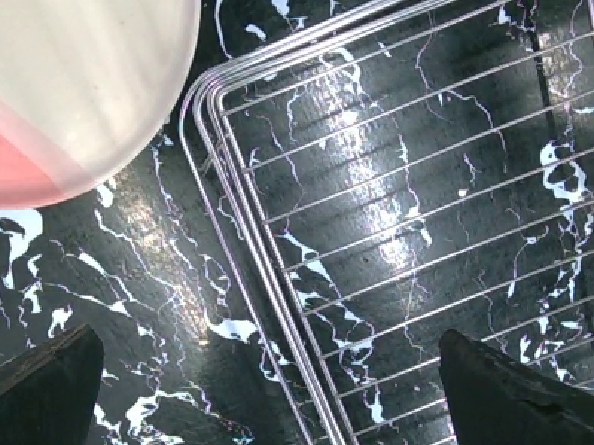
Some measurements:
Is the spot at pixel (448,58) out past 60 centimetres from the camera?
A: No B: Yes
Answer:
A: No
What's the distance between the spot at pixel (500,289) and the spot at pixel (448,58)?
A: 5 centimetres B: 15 centimetres C: 8 centimetres
Answer:
B: 15 centimetres
For my depth test, please say which of the spot at pixel (500,289) and the spot at pixel (163,103) is the farther object.
A: the spot at pixel (500,289) B: the spot at pixel (163,103)
Answer:
A: the spot at pixel (500,289)
Distance from the spot at pixel (18,283) to the spot at pixel (163,103)?
A: 101 centimetres B: 26 centimetres C: 13 centimetres D: 51 centimetres
Answer:
C: 13 centimetres
